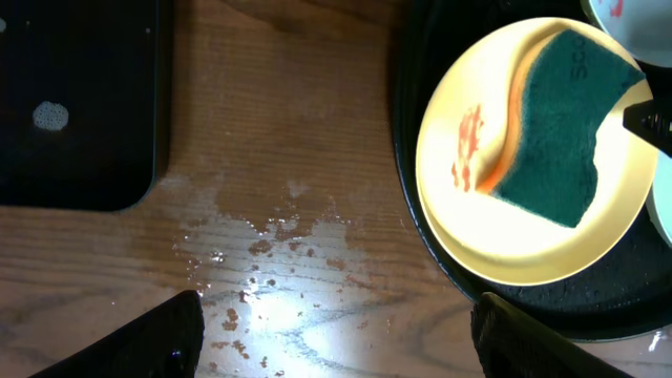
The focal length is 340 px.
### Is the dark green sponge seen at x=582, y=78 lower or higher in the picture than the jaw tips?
higher

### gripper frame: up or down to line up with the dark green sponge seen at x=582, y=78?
up

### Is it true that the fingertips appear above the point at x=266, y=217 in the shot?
no

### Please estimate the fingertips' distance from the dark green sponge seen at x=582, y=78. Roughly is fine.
22 cm

